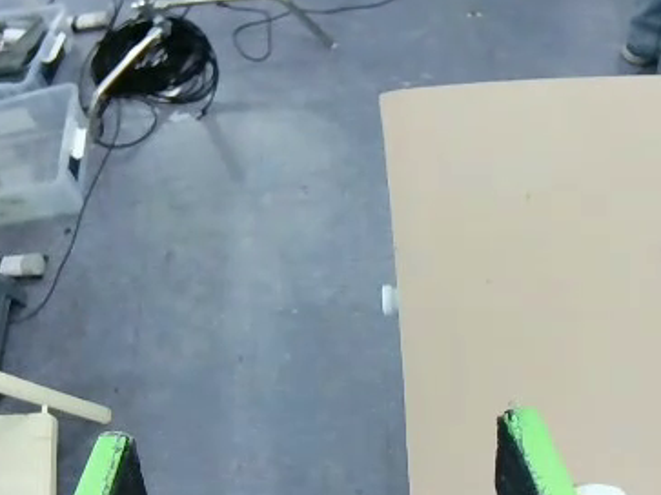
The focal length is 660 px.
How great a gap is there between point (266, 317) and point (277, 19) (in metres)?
1.026

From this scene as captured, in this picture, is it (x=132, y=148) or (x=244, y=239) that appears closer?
(x=244, y=239)

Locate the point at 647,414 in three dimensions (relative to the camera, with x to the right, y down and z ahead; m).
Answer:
(0.262, 0.135, 0.489)

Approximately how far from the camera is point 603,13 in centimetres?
189.4

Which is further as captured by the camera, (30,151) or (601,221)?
(30,151)

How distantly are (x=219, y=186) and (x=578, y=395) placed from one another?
54.23 inches

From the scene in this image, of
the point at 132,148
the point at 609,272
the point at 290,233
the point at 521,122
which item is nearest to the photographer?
the point at 609,272

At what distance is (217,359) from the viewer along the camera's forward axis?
152.6 centimetres

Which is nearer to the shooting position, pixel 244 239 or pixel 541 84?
pixel 541 84

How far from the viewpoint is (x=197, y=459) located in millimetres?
1419

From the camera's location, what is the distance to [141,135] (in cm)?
188.1

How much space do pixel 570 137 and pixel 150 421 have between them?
3.913ft

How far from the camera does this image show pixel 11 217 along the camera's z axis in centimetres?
177.1

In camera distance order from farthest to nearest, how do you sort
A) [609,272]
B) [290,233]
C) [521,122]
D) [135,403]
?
[290,233] → [135,403] → [521,122] → [609,272]

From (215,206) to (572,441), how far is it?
1.360m

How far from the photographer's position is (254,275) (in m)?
1.618

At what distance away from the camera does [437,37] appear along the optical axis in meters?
1.914

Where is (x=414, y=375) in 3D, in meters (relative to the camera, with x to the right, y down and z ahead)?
(0.069, 0.105, 0.532)

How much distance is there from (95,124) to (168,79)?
0.266 metres

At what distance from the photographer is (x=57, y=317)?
1.625 metres

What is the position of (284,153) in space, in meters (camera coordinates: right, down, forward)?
(-0.122, -0.256, 1.781)

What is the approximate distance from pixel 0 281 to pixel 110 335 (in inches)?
13.06

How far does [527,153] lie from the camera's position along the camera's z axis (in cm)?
61.7
